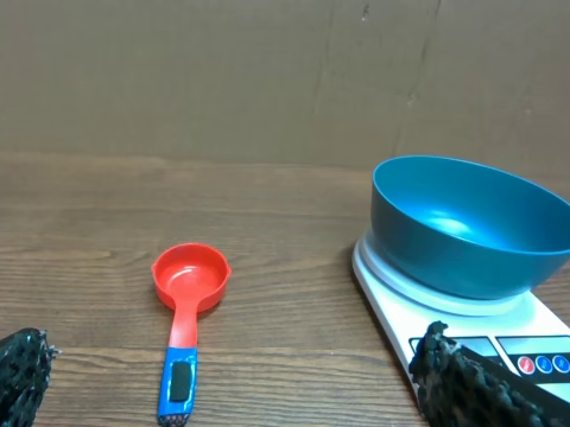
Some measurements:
Splitting the image down the middle, would the left piece hold less or more of the blue handle than the right piece? more
Which way should the blue bowl at (477, 231) be pushed to move it toward the middle of the photo, right or left? left
Suppose the image were accidentally flipped left-to-right. On which side of centre would the blue handle then be, left or right? right
